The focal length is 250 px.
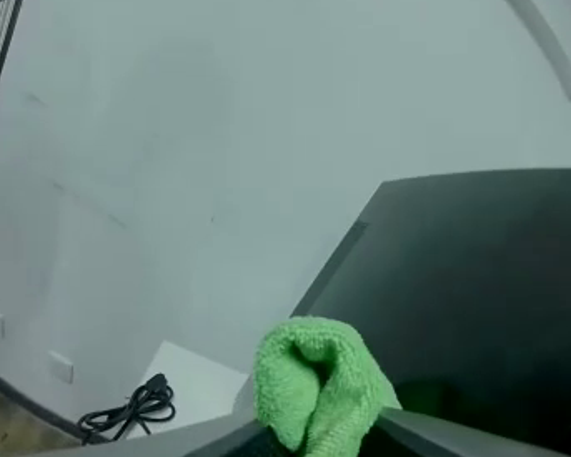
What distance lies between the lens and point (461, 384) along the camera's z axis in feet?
0.269

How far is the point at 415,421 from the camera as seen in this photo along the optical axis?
0.061 m

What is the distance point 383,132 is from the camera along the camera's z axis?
589 millimetres

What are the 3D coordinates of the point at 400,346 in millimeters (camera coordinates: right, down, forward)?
(71, 71, 134)

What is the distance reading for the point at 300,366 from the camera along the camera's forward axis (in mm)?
79

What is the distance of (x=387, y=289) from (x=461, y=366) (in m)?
0.100

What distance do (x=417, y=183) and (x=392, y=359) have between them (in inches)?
7.58

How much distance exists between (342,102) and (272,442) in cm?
63.8

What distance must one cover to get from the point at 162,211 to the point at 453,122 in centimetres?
76.4

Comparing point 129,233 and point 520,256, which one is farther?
point 129,233

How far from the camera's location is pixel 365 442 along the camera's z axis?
0.206 ft

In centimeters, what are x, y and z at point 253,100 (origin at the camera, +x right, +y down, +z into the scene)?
(-7.2, -28.2, 55.5)

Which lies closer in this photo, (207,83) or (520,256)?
(520,256)

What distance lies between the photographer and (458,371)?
8.8 centimetres

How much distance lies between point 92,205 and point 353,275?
612mm

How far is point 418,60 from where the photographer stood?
1.848ft

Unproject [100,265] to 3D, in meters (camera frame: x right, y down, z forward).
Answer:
(-0.457, 0.069, 0.565)

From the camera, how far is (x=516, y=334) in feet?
0.241

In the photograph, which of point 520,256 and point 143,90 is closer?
point 520,256

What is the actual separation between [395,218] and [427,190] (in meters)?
0.044

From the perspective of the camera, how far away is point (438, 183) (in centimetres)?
21.2
